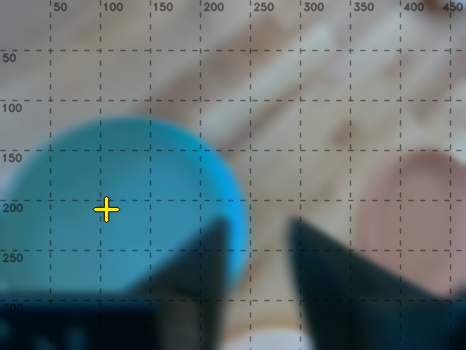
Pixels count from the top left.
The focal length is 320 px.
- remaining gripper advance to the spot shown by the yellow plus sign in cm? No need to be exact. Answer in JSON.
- {"estimate_cm": 13}
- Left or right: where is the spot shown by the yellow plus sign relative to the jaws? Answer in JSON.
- {"estimate": "left"}
